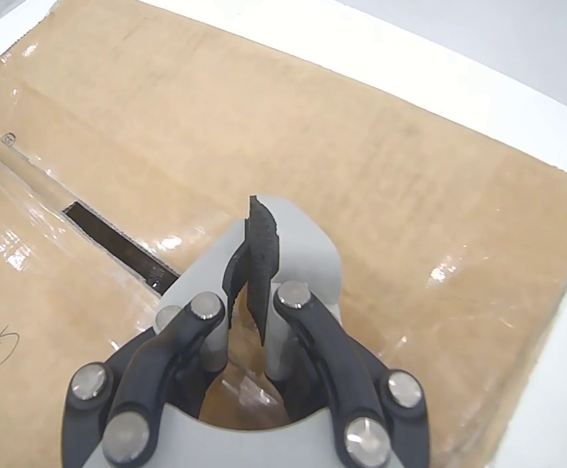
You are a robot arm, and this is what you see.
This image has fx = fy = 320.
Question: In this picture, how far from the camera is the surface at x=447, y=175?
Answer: 12.3 cm

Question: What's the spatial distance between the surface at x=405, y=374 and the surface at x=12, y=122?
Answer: 20.3 cm

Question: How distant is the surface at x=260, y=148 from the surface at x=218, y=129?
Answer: 2.3 cm

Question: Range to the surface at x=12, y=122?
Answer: 14.6 cm

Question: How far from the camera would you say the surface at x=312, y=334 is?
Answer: 7.8 cm

